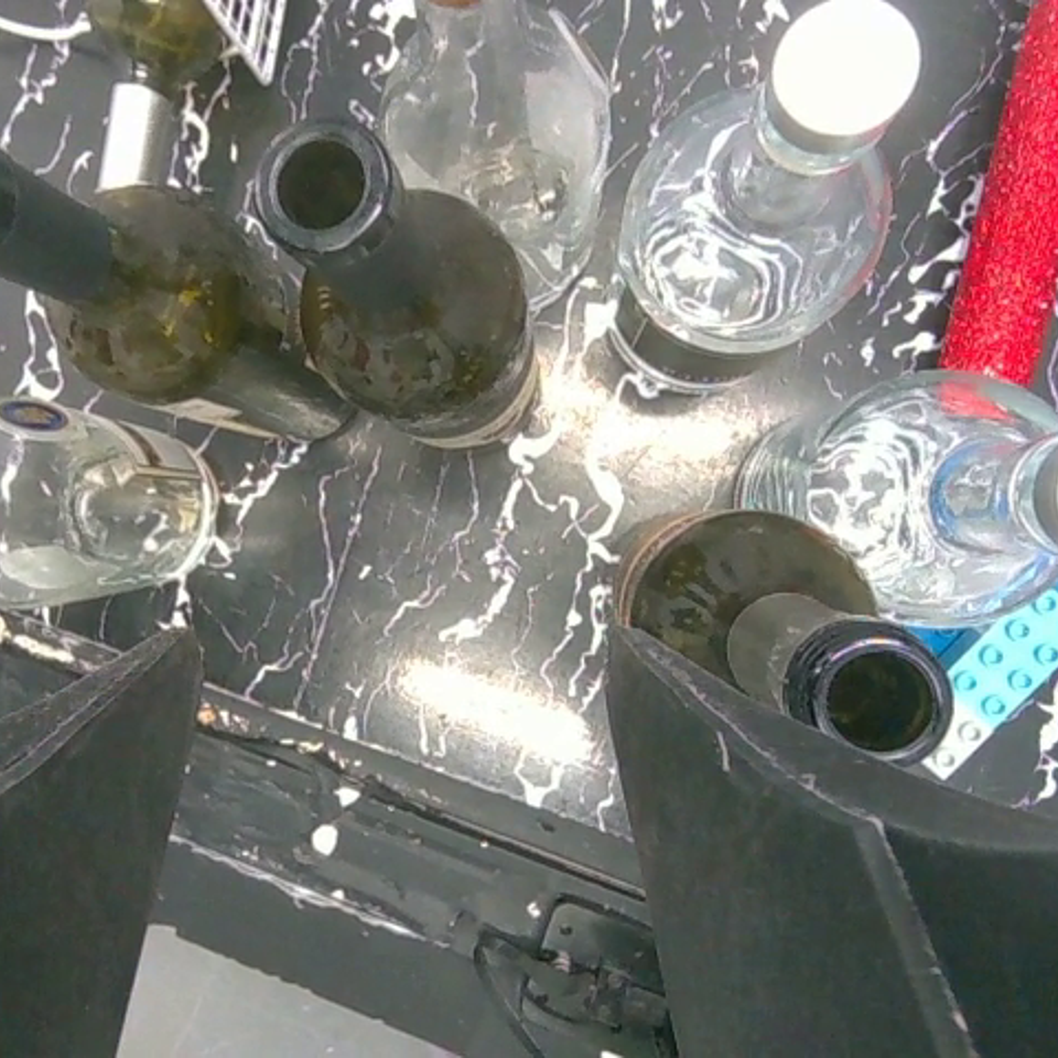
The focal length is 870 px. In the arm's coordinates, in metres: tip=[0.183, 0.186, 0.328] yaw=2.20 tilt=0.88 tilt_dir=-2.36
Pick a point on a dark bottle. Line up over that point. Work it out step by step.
Dark bottle: pixel (150, 281)
Spot straight below the gripper: (517, 578)
Offset right in the image ≈ -0.096 m
Offset up in the image ≈ 0.097 m
Image right, in the arm's axes = (cos(yaw), sin(yaw)) = (cos(2.20), sin(2.20)) = (-0.589, 0.808)
Image up, in the arm's axes = (-sin(yaw), cos(yaw)) = (-0.808, -0.589)
Move = offset right × image right + offset up × image up = -0.096 × (-0.589, 0.808) + 0.097 × (-0.808, -0.589) = (-0.022, -0.135) m
New position = tip + move = (0.183, 0.186) + (-0.022, -0.135) = (0.161, 0.051) m
Length of the move = √((-0.022)² + (-0.135)²) = 0.137 m
Lined up already (within 0.02 m)? 0.137 ≥ 0.02, so no
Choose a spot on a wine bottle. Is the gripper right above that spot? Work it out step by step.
Wine bottle: pixel (34, 501)
Spot straight below the gripper: (517, 578)
Offset right in the image ≈ -0.171 m
Offset up in the image ≈ 0.034 m
Image right, in the arm's axes = (cos(yaw), sin(yaw)) = (cos(2.20), sin(2.20)) = (-0.589, 0.808)
Image up, in the arm's axes = (-sin(yaw), cos(yaw)) = (-0.808, -0.589)
Move = offset right × image right + offset up × image up = -0.171 × (-0.589, 0.808) + 0.034 × (-0.808, -0.589) = (0.073, -0.158) m
New position = tip + move = (0.183, 0.186) + (0.073, -0.158) = (0.256, 0.028) m
Length of the move = √(0.073² + (-0.158)²) = 0.174 m
Lined up (within 0.02 m)? 0.174 ≥ 0.02, so no
